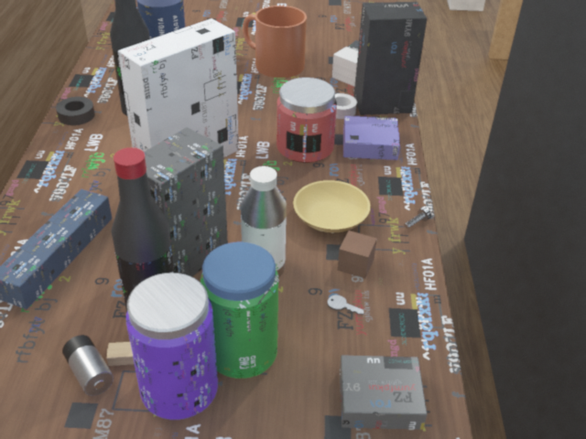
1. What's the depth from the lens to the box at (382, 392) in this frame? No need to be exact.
About 725 millimeters.
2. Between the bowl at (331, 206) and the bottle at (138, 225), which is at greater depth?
The bowl.
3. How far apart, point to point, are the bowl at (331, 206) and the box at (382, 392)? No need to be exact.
About 334 millimeters.
